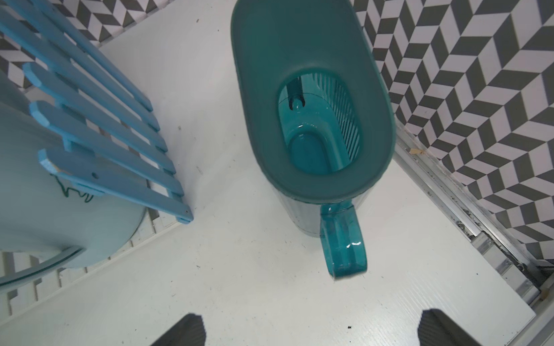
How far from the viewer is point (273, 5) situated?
139mm

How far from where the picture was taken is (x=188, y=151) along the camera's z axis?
344 millimetres

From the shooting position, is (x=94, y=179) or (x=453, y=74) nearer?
(x=94, y=179)

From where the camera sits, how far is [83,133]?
0.626ft

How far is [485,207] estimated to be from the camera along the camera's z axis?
286mm

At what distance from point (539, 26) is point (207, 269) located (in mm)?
381

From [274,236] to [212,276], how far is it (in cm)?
9.2

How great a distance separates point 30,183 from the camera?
0.592 feet

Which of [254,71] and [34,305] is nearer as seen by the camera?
[254,71]

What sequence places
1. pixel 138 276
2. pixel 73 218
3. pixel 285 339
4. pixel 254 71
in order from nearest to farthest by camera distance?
pixel 254 71 < pixel 73 218 < pixel 285 339 < pixel 138 276

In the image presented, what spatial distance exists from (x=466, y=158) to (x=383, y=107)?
26.0 cm

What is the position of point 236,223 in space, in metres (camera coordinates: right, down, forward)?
(-0.053, 0.063, 0.299)

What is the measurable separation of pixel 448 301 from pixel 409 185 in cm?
13.6

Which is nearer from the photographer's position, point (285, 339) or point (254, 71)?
point (254, 71)

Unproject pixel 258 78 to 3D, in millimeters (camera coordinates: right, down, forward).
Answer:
(-10, -50, 133)

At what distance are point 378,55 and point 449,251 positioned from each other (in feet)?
0.880

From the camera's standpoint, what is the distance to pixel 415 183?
0.983ft

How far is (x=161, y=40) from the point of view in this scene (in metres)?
0.422

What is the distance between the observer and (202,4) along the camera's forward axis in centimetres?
44.6

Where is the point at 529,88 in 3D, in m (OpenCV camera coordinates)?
(0.224, -0.070, 0.194)

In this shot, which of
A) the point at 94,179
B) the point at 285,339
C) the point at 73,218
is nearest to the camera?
the point at 94,179

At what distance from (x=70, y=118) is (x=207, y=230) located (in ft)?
0.572

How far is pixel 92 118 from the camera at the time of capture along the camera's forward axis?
0.217m
